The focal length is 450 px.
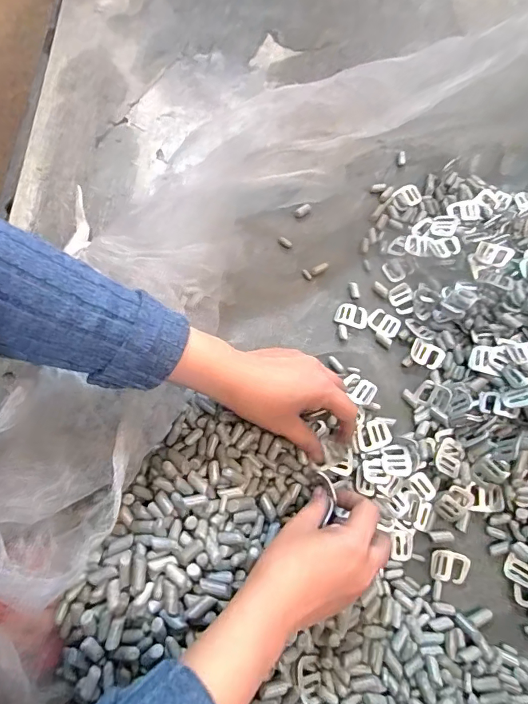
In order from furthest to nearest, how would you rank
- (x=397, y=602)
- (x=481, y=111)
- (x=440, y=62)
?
(x=481, y=111)
(x=440, y=62)
(x=397, y=602)

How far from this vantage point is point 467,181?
520 mm

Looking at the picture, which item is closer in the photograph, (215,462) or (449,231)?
(215,462)

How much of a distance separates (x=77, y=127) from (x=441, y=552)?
1.989 ft

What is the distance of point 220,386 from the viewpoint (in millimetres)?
328

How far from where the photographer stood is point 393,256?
19.73 inches

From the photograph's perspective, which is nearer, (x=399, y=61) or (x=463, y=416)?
(x=463, y=416)

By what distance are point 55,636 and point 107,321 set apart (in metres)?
0.249

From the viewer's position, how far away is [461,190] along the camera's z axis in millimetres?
511

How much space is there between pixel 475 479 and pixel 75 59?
26.61 inches

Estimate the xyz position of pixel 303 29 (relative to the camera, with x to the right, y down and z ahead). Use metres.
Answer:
(0.053, -0.433, 0.600)

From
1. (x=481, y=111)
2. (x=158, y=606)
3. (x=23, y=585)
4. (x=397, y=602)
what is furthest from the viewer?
(x=481, y=111)

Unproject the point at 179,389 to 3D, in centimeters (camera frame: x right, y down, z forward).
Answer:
(-7.5, 3.4, 39.7)

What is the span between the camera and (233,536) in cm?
35.1

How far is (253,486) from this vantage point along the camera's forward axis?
1.246ft

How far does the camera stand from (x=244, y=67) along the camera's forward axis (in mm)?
580

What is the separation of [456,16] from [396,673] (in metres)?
0.785

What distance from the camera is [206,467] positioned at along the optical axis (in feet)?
1.201

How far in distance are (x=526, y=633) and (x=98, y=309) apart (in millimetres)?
435

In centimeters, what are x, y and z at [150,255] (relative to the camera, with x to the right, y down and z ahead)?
(-10.3, -8.7, 40.4)

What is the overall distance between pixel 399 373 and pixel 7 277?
35.1 cm

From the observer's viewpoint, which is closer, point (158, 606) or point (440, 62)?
point (158, 606)

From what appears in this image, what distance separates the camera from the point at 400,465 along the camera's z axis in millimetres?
404
